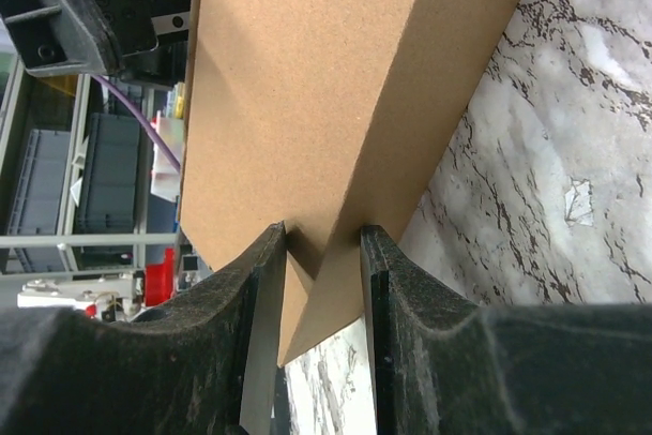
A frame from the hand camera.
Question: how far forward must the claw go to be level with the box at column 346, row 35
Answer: approximately 1.7 centimetres

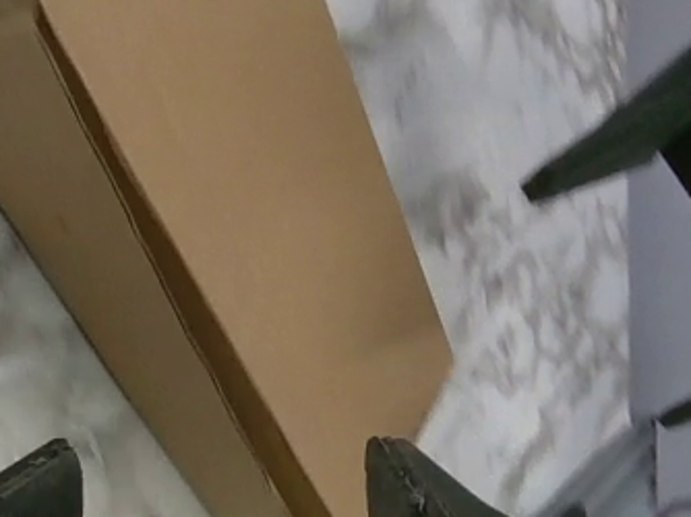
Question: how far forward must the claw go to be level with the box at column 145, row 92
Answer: approximately 6.9 centimetres

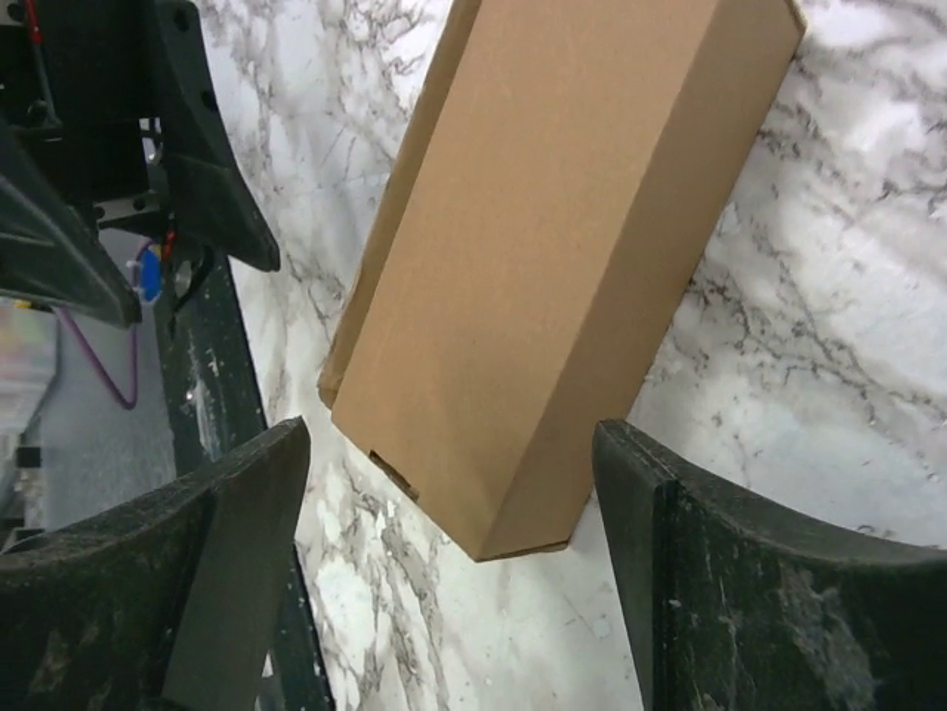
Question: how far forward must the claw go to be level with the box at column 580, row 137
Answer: approximately 7.1 centimetres

